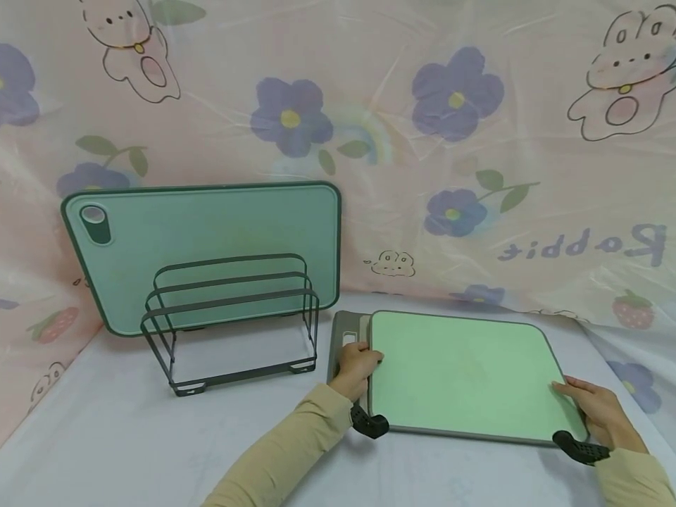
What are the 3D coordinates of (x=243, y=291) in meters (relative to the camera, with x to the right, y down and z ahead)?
(-0.189, 0.084, 0.655)

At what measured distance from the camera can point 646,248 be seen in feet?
1.783

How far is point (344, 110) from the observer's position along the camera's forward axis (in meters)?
0.450

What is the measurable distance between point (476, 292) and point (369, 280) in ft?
0.742

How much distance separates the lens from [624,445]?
0.428 meters

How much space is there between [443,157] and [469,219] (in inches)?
5.52

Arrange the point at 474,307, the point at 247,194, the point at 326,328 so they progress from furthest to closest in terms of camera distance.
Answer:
1. the point at 474,307
2. the point at 326,328
3. the point at 247,194

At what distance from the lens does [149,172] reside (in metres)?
0.550

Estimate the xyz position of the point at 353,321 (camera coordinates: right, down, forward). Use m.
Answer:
(0.033, 0.158, 0.688)

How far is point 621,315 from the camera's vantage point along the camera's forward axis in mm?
610

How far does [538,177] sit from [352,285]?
0.421 metres

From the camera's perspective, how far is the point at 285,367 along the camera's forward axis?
22.74 inches

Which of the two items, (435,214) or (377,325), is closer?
(435,214)

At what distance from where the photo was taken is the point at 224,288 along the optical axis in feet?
2.105

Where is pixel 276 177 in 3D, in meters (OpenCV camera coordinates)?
(-0.099, -0.135, 0.528)

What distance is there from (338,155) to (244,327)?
0.408m

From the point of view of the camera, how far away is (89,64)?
431 millimetres

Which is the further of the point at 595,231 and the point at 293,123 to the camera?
the point at 595,231

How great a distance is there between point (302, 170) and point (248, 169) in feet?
0.276

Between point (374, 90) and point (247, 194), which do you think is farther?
point (247, 194)

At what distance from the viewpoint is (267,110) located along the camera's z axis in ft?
1.481

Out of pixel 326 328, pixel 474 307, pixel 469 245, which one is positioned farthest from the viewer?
pixel 474 307

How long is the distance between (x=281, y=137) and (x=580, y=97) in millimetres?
397
